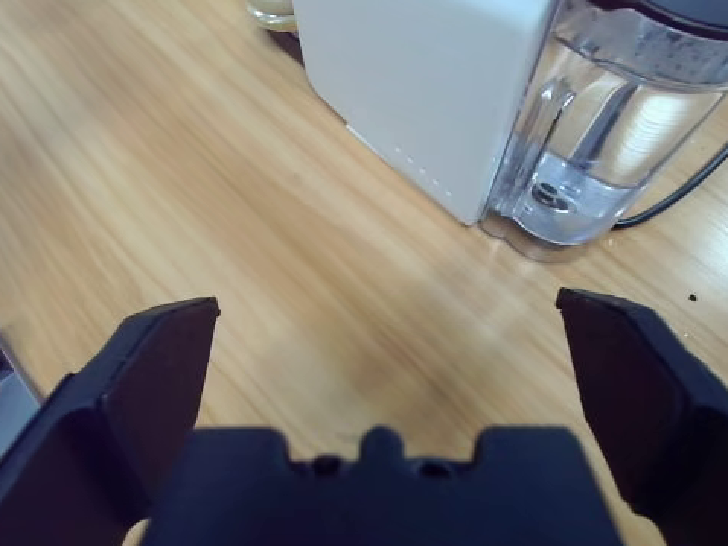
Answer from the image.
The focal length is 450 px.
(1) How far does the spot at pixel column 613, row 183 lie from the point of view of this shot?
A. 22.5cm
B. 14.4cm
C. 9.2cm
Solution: A. 22.5cm
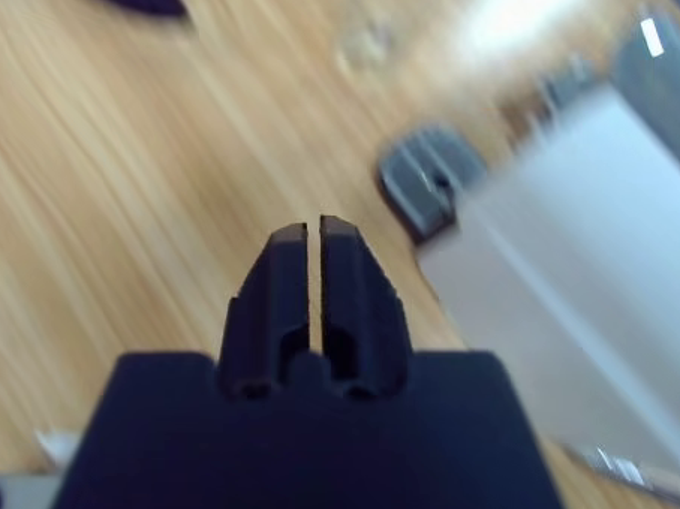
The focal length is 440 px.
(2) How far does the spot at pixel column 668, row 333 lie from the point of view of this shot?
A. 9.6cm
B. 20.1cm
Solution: B. 20.1cm
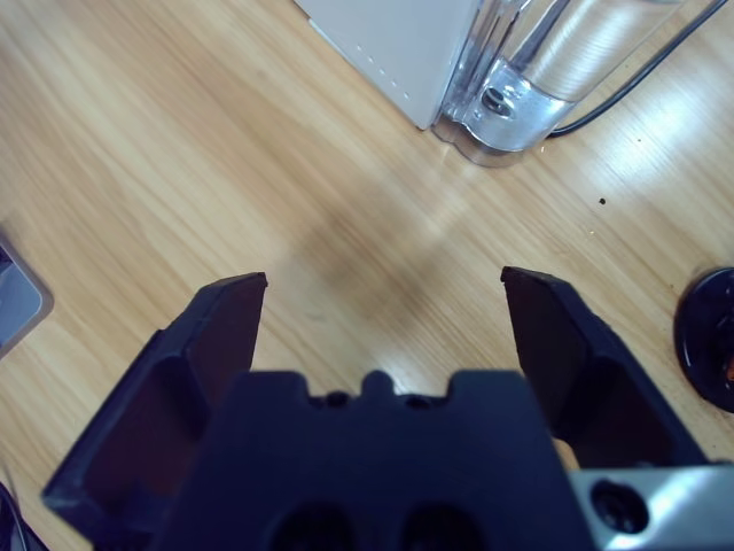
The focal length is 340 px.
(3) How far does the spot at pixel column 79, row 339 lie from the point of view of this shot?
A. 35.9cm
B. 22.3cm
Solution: B. 22.3cm
